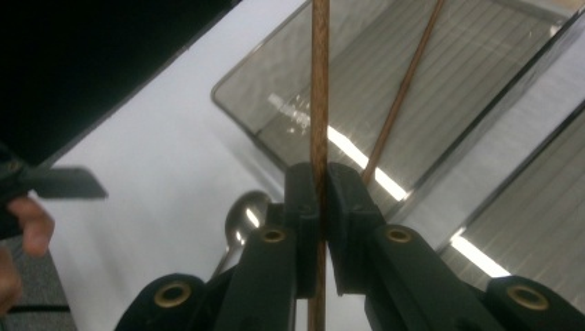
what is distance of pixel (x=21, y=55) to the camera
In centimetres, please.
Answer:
That's 57.2 centimetres.
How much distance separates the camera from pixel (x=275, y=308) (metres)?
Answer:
Pixel (x=275, y=308) sits about 0.048 metres away.
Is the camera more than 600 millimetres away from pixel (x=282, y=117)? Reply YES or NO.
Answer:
NO
